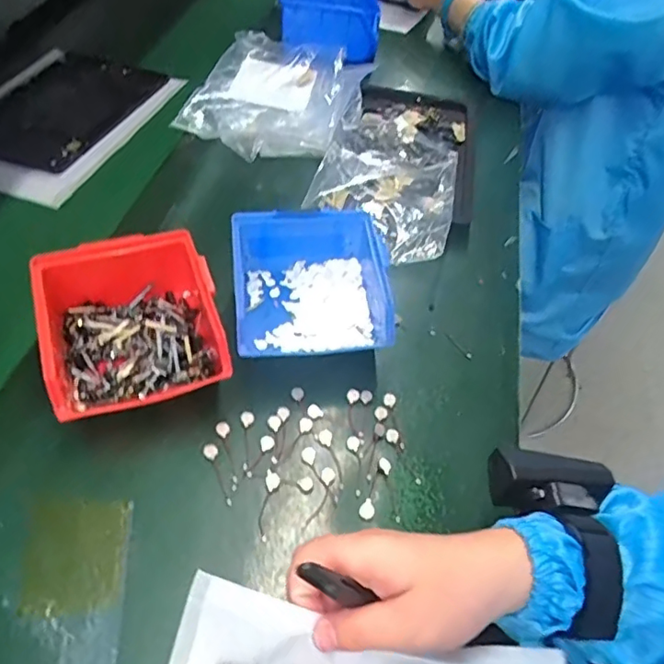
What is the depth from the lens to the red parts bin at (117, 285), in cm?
43.6
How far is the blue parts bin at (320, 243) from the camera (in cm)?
48.0
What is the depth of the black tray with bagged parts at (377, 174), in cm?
63.1
